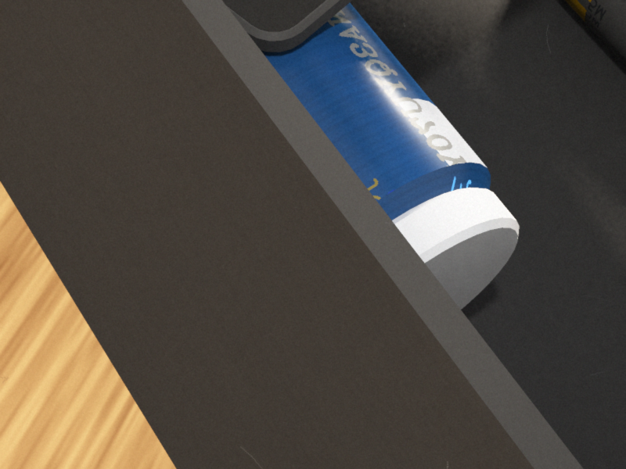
(1) Check if the point at (574, 195) is closer to camera than the point at (214, 418). Yes or no?
Solution: no
(2) how far between the point at (566, 331) and the point at (529, 185)
Measure in metres. No need to be exact.
Solution: 0.07 meters
(3) How far is the point at (437, 100) from me, looking through this camera (metres)? No need to be exact.
Solution: 0.45 meters
(4) please estimate depth for the point at (518, 460)
Measure in metres. No need to be exact.
Solution: 0.20 meters
(5) Which one is closer to the lens, the point at (566, 331) or the point at (15, 241), in this image?
Solution: the point at (15, 241)
(6) Give me the depth of the point at (529, 185). Measure in metres. No need to be exact.
Solution: 0.44 meters
